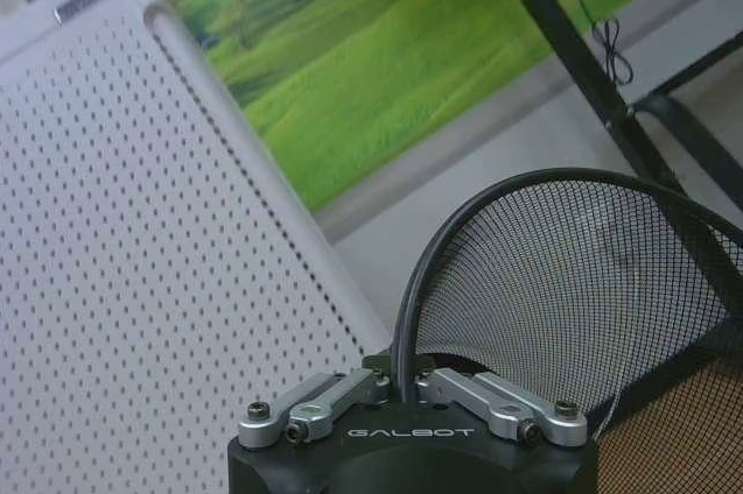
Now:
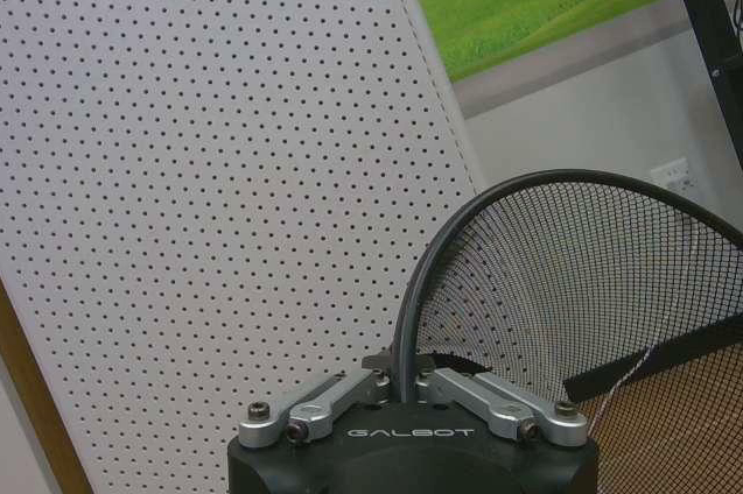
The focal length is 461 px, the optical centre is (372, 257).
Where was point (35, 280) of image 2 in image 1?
out of view
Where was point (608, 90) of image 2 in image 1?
[518, 151]
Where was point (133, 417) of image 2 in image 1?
out of view
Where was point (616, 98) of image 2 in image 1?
[528, 157]
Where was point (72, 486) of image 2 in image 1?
out of view
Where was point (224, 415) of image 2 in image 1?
out of view
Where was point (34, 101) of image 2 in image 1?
out of view
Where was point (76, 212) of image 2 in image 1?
out of view
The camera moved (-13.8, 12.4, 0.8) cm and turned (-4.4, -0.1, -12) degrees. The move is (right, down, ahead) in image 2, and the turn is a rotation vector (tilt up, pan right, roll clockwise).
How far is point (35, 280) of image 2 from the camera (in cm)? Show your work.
In image 1: out of view, so can't triangulate
Depth ≈ 48.3 cm
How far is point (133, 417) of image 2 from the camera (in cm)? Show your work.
In image 1: out of view, so can't triangulate
Depth ≈ 49.3 cm
